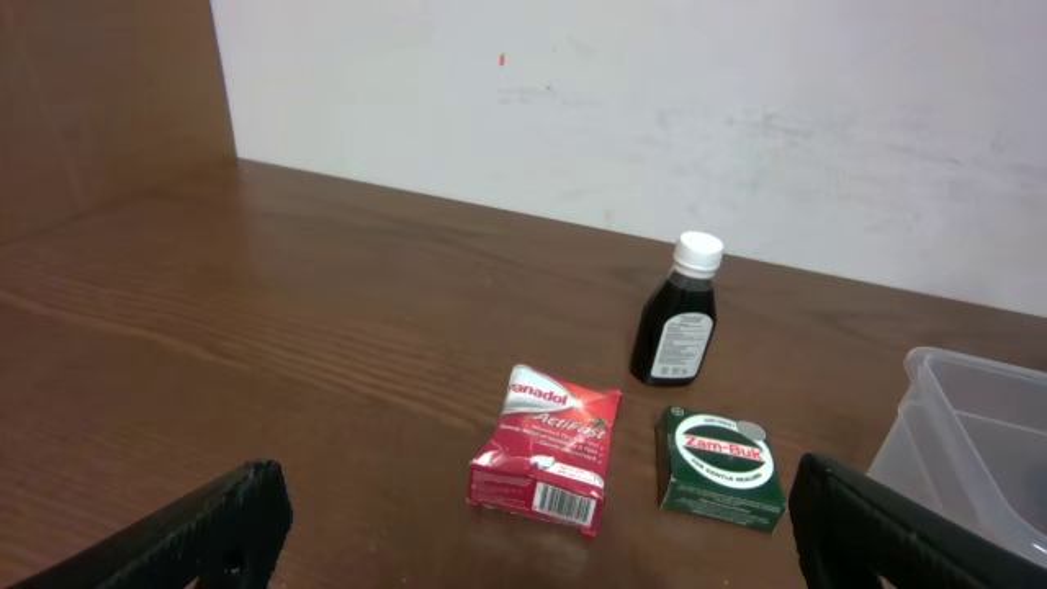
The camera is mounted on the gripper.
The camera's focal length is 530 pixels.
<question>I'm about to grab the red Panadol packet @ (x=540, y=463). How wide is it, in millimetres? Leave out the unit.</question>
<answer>61</answer>
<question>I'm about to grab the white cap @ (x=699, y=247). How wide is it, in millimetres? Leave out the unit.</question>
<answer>29</answer>
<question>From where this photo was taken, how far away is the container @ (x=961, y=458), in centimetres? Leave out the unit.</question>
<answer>22.1</answer>
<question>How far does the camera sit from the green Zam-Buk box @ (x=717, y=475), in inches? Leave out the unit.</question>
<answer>11.3</answer>
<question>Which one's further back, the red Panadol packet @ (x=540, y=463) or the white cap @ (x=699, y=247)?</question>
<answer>white cap</answer>
